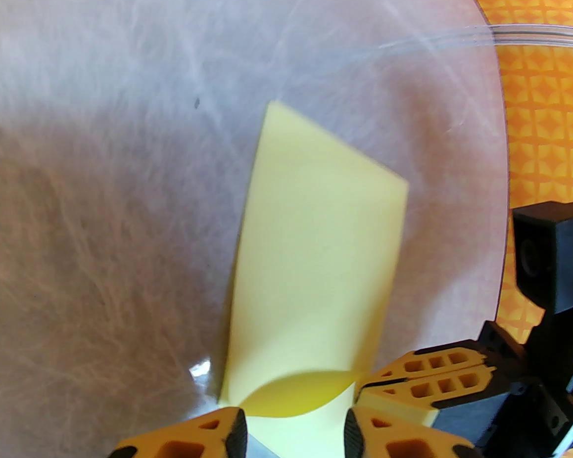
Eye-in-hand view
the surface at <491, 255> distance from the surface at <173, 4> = 46 centimeters.
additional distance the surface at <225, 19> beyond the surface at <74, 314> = 2 centimeters.
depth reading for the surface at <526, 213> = 12 centimeters.
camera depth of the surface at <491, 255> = 39 centimeters.
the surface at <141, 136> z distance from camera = 7 centimeters.
